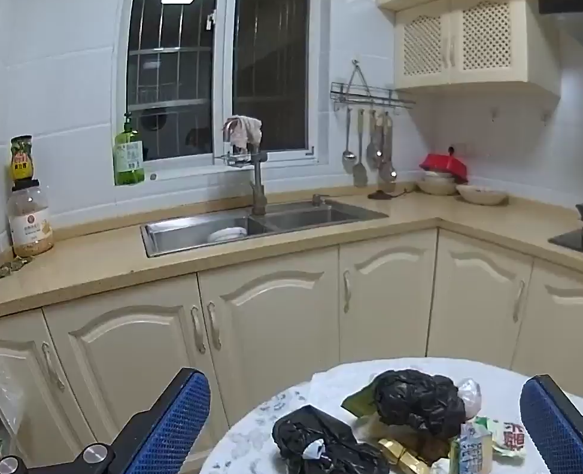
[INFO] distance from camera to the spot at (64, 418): 3 feet
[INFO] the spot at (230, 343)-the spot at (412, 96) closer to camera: The spot at (230, 343)
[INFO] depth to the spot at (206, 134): 5 feet
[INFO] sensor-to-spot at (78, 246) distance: 4 feet
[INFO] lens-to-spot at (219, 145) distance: 5 feet
